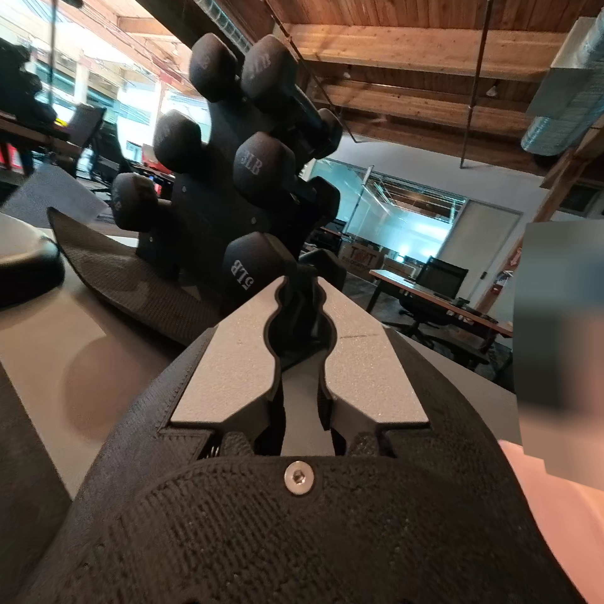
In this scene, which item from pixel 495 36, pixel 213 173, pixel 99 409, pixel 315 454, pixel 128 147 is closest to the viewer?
pixel 99 409

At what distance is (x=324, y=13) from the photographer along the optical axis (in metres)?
3.469

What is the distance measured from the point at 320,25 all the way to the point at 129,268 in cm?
523.8

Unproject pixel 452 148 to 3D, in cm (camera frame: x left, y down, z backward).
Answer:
(-296.8, -303.0, -499.6)

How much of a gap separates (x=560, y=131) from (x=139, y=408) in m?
4.214

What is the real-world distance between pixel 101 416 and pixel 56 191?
4.978 feet

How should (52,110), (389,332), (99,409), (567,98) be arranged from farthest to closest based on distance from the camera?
(567,98) → (52,110) → (99,409) → (389,332)

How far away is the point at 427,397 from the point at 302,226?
281 mm

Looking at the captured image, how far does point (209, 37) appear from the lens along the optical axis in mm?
264

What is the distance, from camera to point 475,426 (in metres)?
0.063

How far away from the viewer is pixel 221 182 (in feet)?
1.006

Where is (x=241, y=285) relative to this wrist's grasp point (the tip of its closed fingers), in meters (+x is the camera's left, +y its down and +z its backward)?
(0.056, -0.002, -0.084)

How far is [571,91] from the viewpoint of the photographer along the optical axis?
2.128 m

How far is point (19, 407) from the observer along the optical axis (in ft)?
0.482

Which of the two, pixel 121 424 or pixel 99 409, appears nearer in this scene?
pixel 121 424

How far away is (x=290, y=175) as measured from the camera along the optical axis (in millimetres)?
245

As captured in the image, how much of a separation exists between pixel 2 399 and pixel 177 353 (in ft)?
0.357

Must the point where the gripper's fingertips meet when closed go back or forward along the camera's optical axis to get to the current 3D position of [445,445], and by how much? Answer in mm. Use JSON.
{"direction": "back", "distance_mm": 94}

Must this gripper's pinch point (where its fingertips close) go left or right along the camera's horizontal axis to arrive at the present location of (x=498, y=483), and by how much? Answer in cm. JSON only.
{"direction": "right", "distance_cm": 4.1}

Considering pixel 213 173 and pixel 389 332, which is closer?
pixel 389 332

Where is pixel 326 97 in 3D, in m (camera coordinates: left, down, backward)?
(-0.445, -3.788, -4.691)

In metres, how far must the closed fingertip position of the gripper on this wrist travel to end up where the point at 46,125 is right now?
1.725

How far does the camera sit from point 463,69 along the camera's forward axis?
2972 mm

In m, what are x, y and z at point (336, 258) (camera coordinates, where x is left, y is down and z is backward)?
(-0.050, -0.062, -0.366)

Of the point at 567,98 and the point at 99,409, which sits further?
the point at 567,98

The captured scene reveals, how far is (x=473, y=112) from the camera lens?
3.916m
